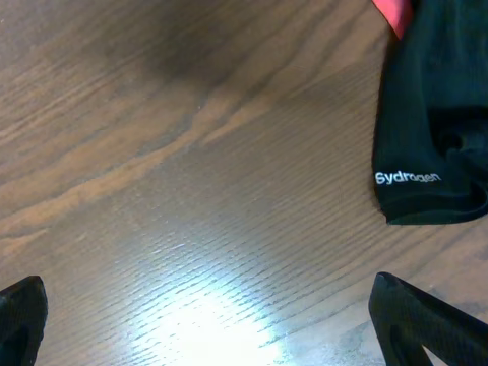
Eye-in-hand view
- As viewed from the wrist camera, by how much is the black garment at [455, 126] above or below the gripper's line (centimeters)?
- Up by 1.2 centimeters.
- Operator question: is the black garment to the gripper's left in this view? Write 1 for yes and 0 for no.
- 0
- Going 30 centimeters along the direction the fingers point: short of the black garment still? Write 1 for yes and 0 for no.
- 0
